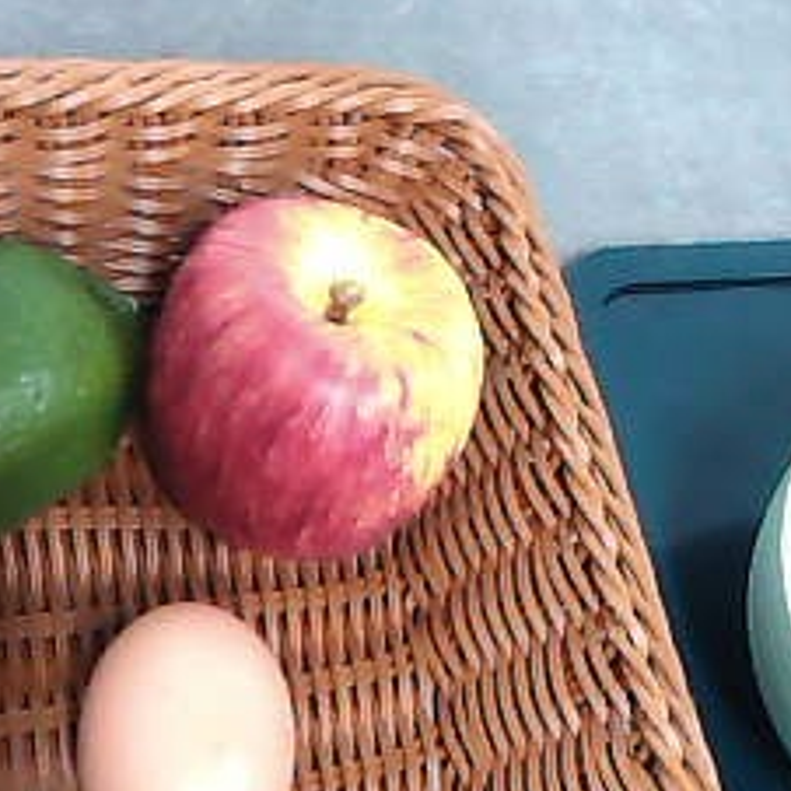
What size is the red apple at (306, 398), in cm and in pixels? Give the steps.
Physical span: about 7.4 cm
Edge pixels: (257, 546), (368, 214)
Apparent span = sqrt((368 - 257)^2 + (546 - 214)^2) = 350 px
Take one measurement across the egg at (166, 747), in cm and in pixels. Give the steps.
Physical span: about 4.2 cm
Edge pixels: (78, 747), (292, 747)
Apparent span = 292 - 78 = 214 px
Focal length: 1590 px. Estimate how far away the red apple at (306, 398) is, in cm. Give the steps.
Distance from the camera = focal length * physical span / apparent span = 1590 * 7.4 / 350 = 33.6 cm
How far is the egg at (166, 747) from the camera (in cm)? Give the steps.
Distance from the camera = focal length * physical span / apparent span = 1590 * 4.2 / 214 = 31.2 cm
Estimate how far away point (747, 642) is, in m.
0.42
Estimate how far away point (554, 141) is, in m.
0.46
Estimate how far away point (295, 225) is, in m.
0.33
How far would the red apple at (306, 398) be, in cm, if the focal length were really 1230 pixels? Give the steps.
Distance from the camera = focal length * physical span / apparent span = 1230 * 7.4 / 350 = 26.0 cm
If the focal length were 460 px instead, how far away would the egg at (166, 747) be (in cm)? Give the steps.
Distance from the camera = focal length * physical span / apparent span = 460 * 4.2 / 214 = 9.0 cm
